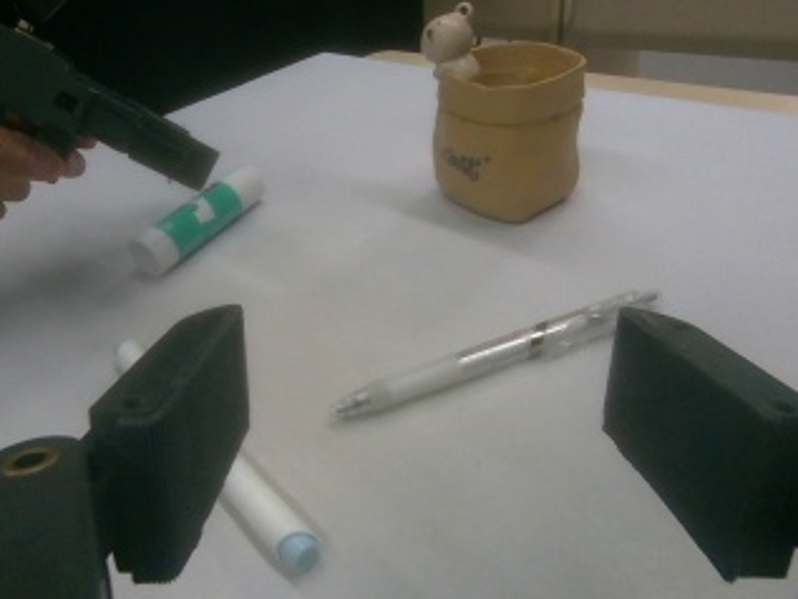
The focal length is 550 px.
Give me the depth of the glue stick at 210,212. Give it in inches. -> 13.1 in
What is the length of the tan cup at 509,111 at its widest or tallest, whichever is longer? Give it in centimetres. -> 10.4 cm
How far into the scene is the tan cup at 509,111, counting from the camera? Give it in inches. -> 10.6 in
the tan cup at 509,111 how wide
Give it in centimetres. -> 7.4 cm
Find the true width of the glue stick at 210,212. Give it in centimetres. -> 2.5 cm
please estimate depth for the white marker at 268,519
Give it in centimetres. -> 17.7 cm
